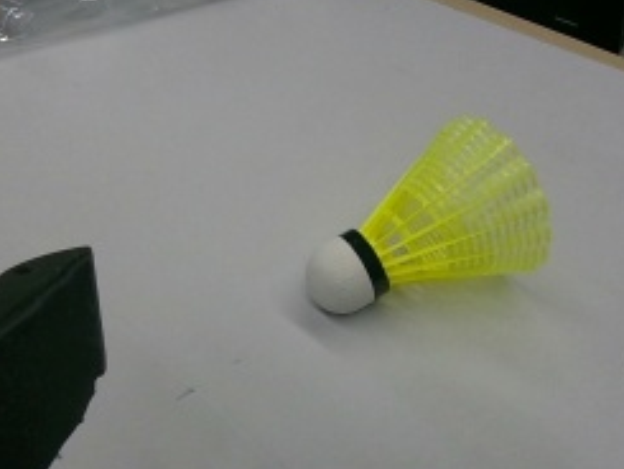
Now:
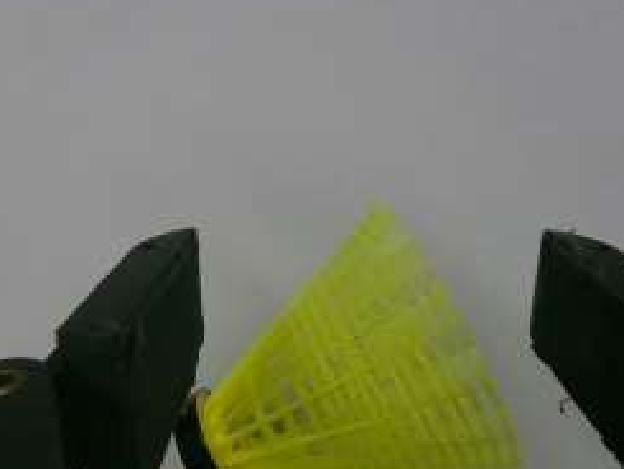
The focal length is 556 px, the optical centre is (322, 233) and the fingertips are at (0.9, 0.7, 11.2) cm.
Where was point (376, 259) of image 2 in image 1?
[471, 144]
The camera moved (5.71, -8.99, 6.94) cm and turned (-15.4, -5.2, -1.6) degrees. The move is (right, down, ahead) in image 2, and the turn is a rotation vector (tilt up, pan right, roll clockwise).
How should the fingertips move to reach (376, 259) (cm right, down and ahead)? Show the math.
Same point in image 1: (471, 144)
Lens distortion: small
Without the rotation = (471, 144) rotated by (15.4, 5.2, 1.6) degrees = (547, -20)
Shift in y = -20 - 259 = -279 px
Pixels from centre = -20 - 233 = -253 px
Depth = (focal length × move down - pixels from centre × move ahead) / shift = (556 × (-8.99) - (-253) × 6.94) / (-279) = (-4998.44 - (-1755.82)) / (-279) = -3242.62 / (-279) = 11.6 cm
Right of the camera = (x - centre x) × depth / focal length = (376 - 322) × 11.6 / 556 = 1.1 cm
Down from the camera = (y - centre y) × depth / focal length = (259 - 233) × 11.6 / 556 = 0.5 cm
Offset = (right, down, depth) - fingertips = (1.1, 0.5, 11.6) - (0.9, 0.7, 11.2) = (0.2, -0.2, 0.4) cm
If I closed now, would that point be between the fingertips? yes
